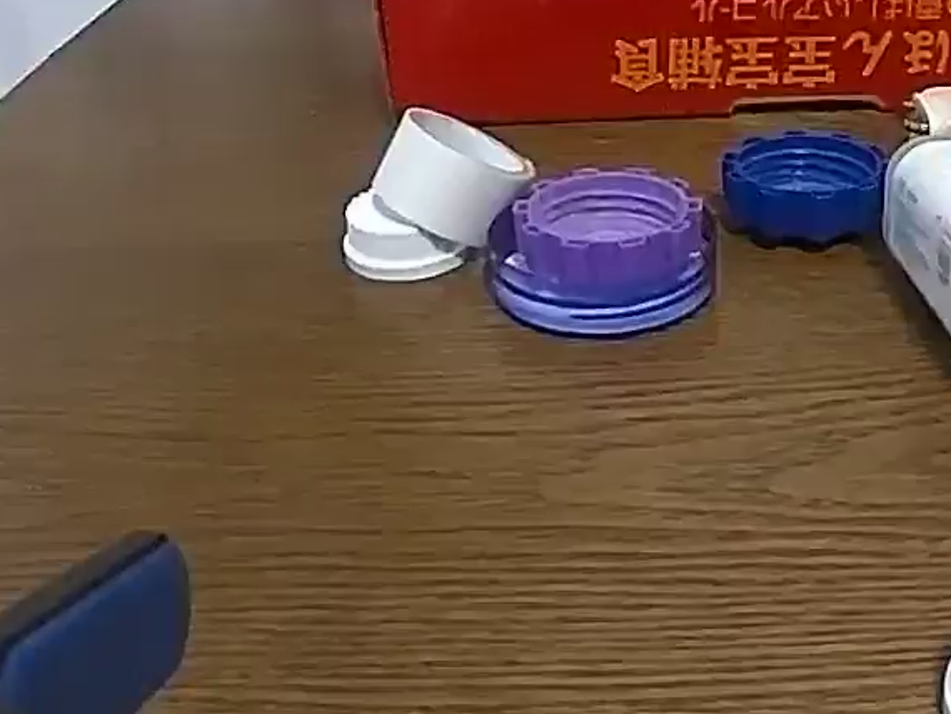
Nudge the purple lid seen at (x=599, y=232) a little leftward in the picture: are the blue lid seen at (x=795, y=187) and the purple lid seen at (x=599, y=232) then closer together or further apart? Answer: further apart
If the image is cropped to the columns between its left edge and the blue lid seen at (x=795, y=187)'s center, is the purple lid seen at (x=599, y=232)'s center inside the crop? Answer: yes
